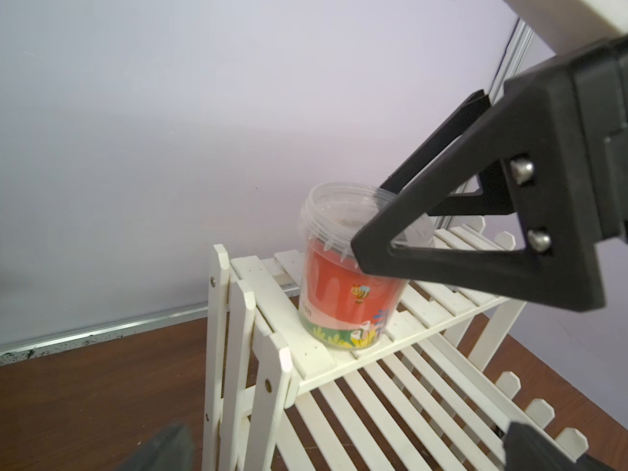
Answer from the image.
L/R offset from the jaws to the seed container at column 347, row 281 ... Right: 0.4 centimetres
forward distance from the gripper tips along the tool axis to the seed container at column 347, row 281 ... 6.5 centimetres
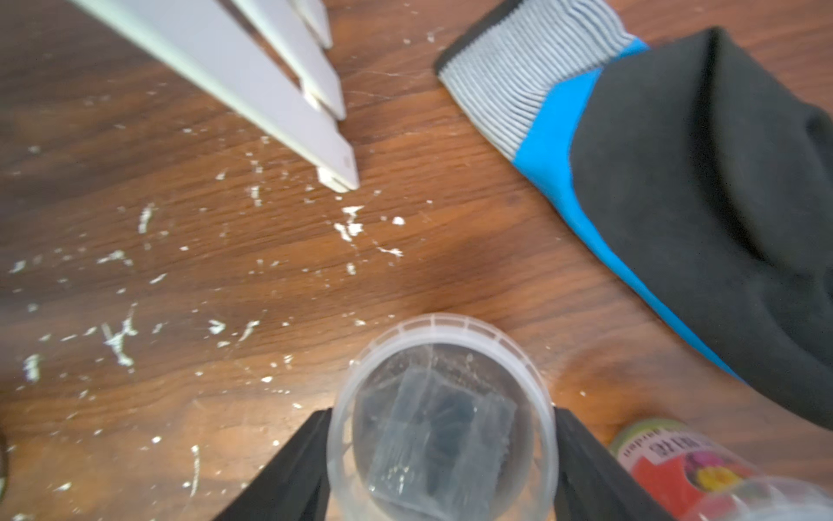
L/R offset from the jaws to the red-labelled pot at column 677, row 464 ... Right: 9.2 centimetres
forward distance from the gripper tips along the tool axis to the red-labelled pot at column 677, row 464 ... 0.9 centimetres
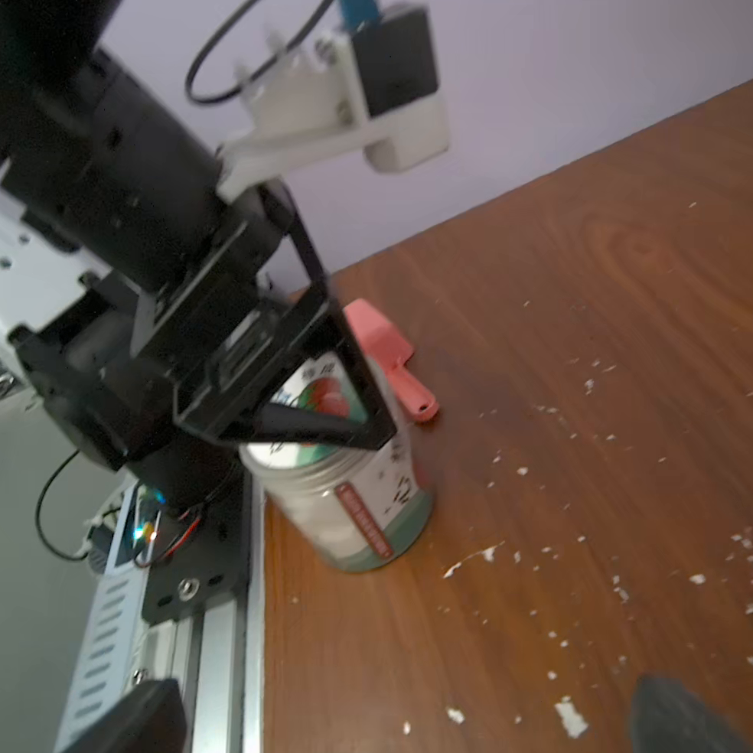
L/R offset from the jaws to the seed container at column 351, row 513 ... Left: 2.6 centimetres
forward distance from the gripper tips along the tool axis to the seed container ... 16.3 centimetres
